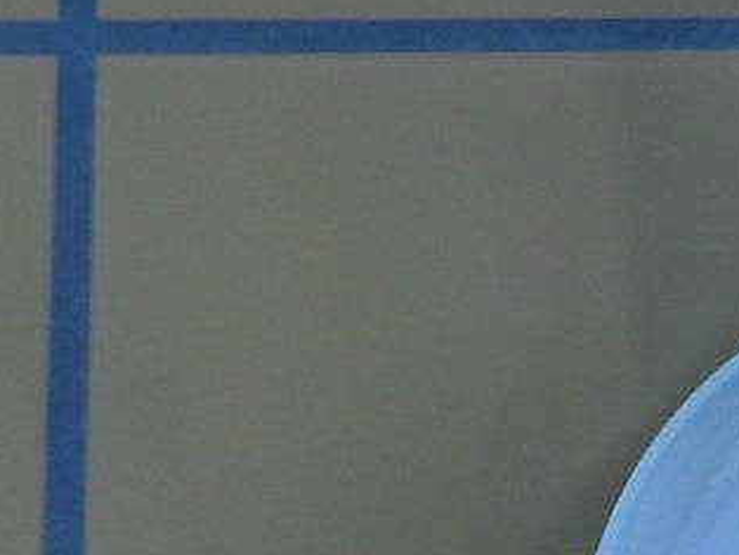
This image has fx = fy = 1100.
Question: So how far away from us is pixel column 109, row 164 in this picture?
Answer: ~11.0 in

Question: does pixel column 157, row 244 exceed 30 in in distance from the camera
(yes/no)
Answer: No

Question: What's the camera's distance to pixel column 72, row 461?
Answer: ~11.1 in

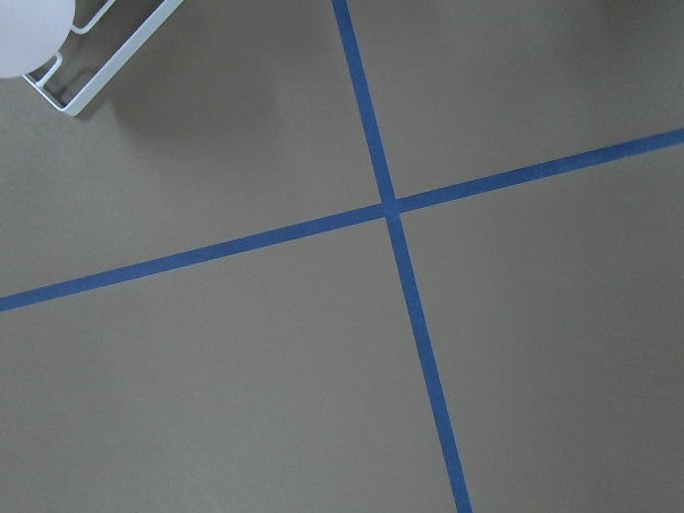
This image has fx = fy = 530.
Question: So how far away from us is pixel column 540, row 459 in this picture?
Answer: ~13.9 in

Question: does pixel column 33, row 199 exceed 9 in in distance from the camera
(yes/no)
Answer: Yes

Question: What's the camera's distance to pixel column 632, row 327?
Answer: ~13.7 in

